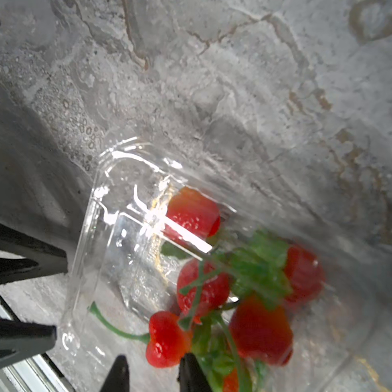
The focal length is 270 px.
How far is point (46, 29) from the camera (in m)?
0.15
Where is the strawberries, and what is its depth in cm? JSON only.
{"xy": [262, 328], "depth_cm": 10.4}
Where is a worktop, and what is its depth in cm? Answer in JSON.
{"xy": [200, 66], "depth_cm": 11.5}
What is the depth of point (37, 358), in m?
0.21
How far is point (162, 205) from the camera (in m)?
0.14
